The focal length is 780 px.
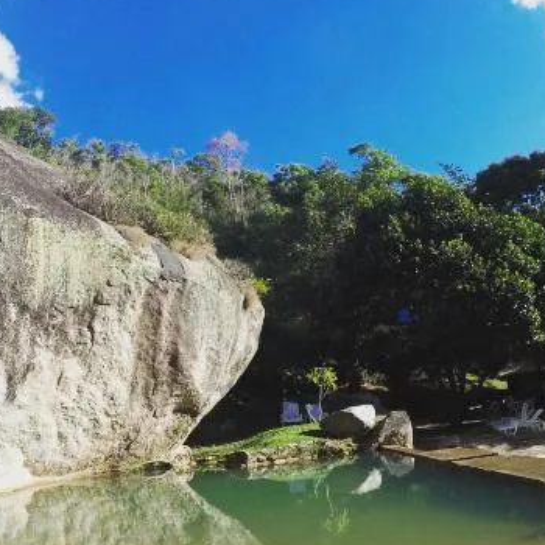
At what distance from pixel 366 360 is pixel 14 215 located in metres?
16.1

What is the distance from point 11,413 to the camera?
16.2m

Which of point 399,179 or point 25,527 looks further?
point 399,179

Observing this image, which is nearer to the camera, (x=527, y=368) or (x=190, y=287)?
(x=190, y=287)

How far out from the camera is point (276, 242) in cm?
3503

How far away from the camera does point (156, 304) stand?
1881 centimetres

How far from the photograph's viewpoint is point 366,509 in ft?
42.9

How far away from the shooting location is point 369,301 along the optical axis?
28136 mm

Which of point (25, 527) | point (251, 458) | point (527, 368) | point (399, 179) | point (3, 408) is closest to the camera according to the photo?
point (25, 527)

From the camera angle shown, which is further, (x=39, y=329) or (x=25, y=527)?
(x=39, y=329)

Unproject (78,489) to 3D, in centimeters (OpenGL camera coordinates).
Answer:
(-418, -469, -1619)

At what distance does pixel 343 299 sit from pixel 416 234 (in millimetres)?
3566

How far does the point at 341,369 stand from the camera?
30.0m

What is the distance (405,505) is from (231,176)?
43.4 metres

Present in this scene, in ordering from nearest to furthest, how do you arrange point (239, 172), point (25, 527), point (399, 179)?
1. point (25, 527)
2. point (399, 179)
3. point (239, 172)

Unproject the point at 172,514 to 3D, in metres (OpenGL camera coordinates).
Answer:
(-1.76, -4.27, -13.31)

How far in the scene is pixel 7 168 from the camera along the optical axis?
694 inches

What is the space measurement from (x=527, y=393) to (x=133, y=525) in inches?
874

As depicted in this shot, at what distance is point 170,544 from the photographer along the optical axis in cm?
1091

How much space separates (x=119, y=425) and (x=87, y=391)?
4.47 ft

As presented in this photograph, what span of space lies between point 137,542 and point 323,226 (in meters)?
23.5

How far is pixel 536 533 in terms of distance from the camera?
1056 centimetres

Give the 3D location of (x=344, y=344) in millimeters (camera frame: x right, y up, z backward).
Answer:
(2699, -2731, -29303)
